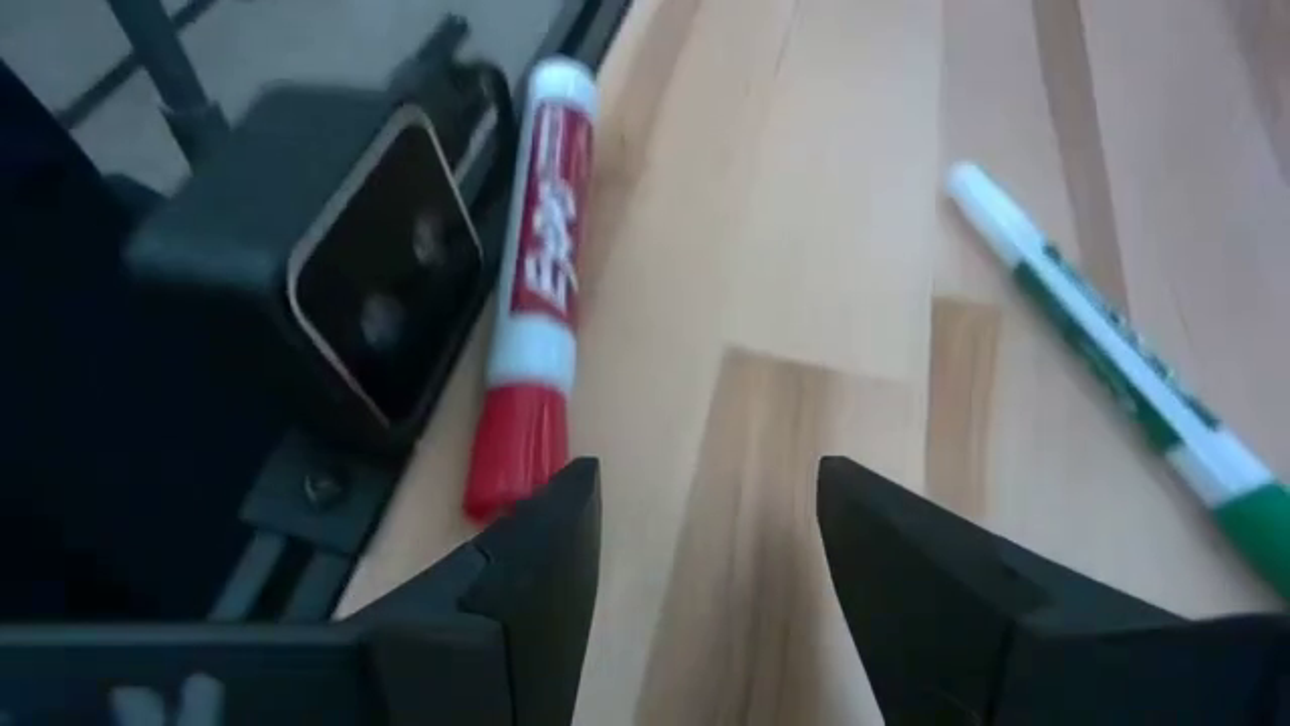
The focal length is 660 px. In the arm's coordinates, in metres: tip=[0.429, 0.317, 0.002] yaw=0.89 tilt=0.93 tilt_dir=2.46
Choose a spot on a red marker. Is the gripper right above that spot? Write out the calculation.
Red marker: at (533, 283)
Where the gripper would land: (705, 505)
Offset right in the image ≈ -0.034 m
Offset up in the image ≈ 0.040 m
Image right, in the arm's axes = (cos(yaw), sin(yaw)) = (cos(0.89), sin(0.89)) = (0.629, 0.777)
Image up, in the arm's axes = (-sin(yaw), cos(yaw)) = (-0.777, 0.629)
Move = offset right × image right + offset up × image up = -0.034 × (0.629, 0.777) + 0.040 × (-0.777, 0.629) = (-0.052, -0.001) m
New position = tip + move = (0.429, 0.317) + (-0.052, -0.001) = (0.377, 0.316) m
Distance to move = √((-0.052)² + (-0.001)²) = 0.052 m
Lined up (within 0.02 m)? 0.052 ≥ 0.02, so no
